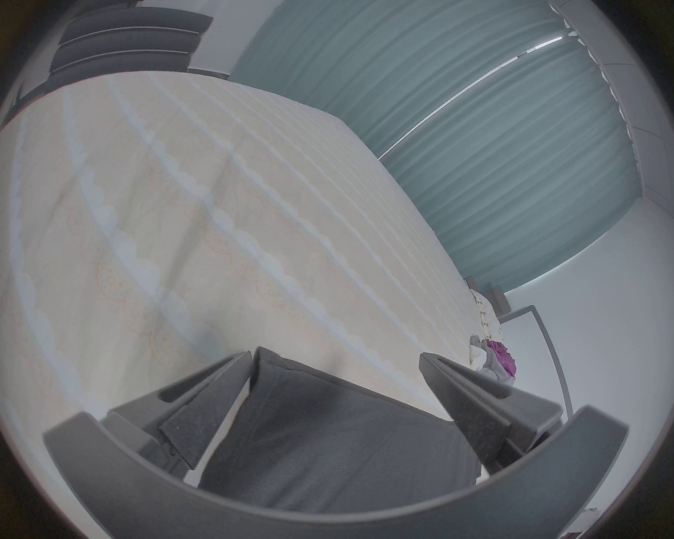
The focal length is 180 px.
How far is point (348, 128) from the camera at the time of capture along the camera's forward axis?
0.92m

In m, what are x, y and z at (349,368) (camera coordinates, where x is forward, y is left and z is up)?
(0.158, -0.012, -0.092)

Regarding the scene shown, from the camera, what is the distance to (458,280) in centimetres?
96.1

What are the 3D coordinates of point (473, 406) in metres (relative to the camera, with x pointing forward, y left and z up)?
(0.046, -0.049, -0.050)

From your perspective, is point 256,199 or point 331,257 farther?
point 331,257

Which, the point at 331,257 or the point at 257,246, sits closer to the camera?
the point at 257,246

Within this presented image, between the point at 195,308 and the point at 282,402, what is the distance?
8.0cm

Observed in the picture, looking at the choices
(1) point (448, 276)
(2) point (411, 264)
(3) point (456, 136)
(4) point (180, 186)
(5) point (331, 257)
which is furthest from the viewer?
(3) point (456, 136)

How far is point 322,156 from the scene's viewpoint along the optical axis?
36.9cm

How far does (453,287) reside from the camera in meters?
0.71

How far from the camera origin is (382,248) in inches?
13.26

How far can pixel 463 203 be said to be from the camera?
1193 millimetres

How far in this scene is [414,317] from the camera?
300 mm

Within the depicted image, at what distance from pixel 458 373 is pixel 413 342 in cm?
21.8

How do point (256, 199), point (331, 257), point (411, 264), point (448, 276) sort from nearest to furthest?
point (256, 199), point (331, 257), point (411, 264), point (448, 276)

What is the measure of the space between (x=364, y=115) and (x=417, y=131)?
402 millimetres

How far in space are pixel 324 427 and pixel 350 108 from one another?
162.7cm

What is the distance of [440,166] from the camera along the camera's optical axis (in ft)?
3.65

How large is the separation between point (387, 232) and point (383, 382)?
12.45 inches

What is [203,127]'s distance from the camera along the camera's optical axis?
16.1 centimetres

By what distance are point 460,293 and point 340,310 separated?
883 millimetres

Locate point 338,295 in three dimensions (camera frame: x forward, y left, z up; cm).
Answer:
(19.5, -0.2, -2.8)

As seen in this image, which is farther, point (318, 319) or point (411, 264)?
point (411, 264)
